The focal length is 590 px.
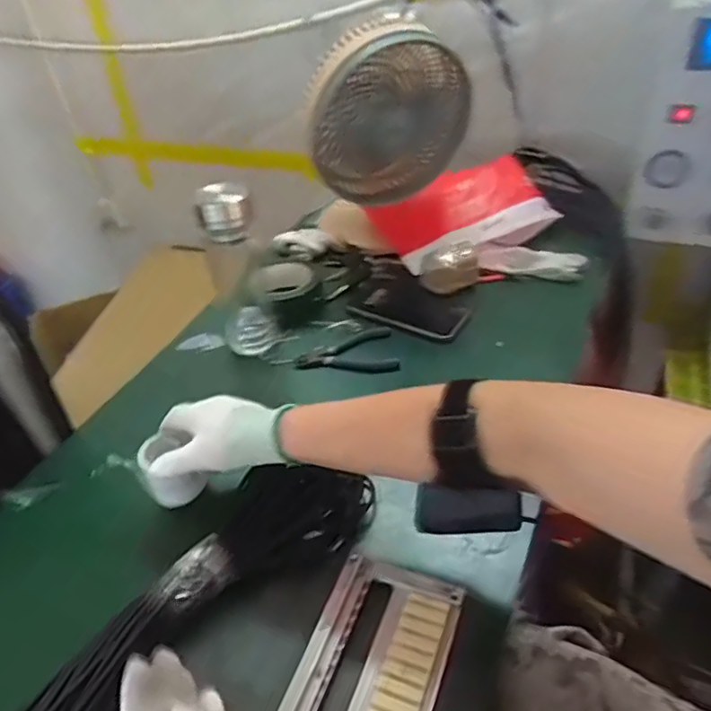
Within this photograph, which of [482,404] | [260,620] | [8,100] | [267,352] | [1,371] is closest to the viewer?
[482,404]

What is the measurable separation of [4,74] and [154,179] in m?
0.422

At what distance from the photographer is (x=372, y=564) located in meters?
0.500

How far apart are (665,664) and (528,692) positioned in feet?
2.665

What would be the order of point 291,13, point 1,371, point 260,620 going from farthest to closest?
point 291,13 → point 1,371 → point 260,620

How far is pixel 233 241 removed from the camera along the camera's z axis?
0.660 m

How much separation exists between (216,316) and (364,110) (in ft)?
1.150

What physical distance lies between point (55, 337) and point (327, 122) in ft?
4.411

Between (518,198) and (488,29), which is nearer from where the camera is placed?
(518,198)

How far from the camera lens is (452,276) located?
0.795 metres

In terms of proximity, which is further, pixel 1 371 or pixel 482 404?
pixel 1 371

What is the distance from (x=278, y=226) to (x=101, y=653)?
1214 mm

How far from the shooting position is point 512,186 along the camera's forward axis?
0.878 m

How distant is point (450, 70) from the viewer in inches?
28.46

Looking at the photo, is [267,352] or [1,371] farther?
[267,352]

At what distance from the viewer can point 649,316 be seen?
1083 mm

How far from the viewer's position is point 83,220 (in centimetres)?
168.9

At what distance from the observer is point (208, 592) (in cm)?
48.2

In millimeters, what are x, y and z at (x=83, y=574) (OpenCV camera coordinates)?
(-286, 229, 613)

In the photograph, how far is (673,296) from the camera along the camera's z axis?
1.022 m

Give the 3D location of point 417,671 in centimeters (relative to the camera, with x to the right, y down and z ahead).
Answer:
(4.6, 23.3, 43.3)

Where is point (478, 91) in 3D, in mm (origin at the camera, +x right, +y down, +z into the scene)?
(241, -521, 1152)

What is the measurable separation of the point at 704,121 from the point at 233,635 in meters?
0.852
